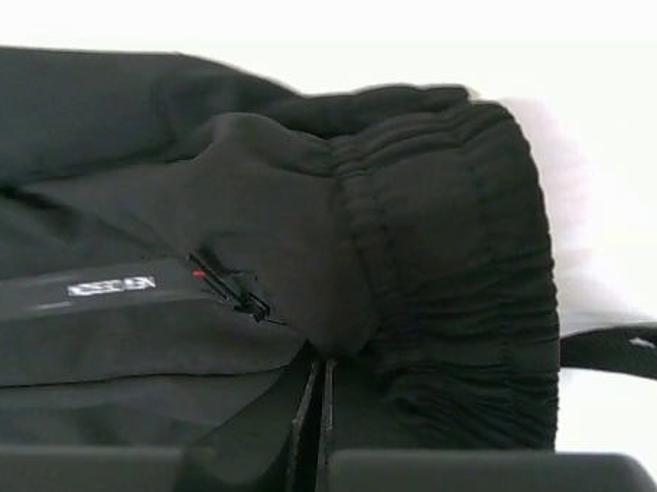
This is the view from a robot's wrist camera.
Query: Depth check: which is nearer the camera, the spot at pixel column 610, row 460 or the spot at pixel column 377, row 101?
Result: It looks like the spot at pixel column 610, row 460 is nearer.
Query: Guess how far the spot at pixel column 186, row 335 is from the lens. Use centimetres.
Result: I'd say 18.2 cm.
Query: Measure the straight-line distance from the spot at pixel column 485, row 201 to the spot at pixel column 610, row 460. Use centimetres.
Result: Around 10.4 cm.
Query: Estimate the distance between the camera and the spot at pixel column 217, row 332. Use centimetres.
Result: That's 18.0 cm.
Query: If I drew a straight line from the spot at pixel column 186, row 335 to the spot at pixel column 506, row 339, how long would it be? Use centimetres.
Result: About 10.0 cm, straight-line.
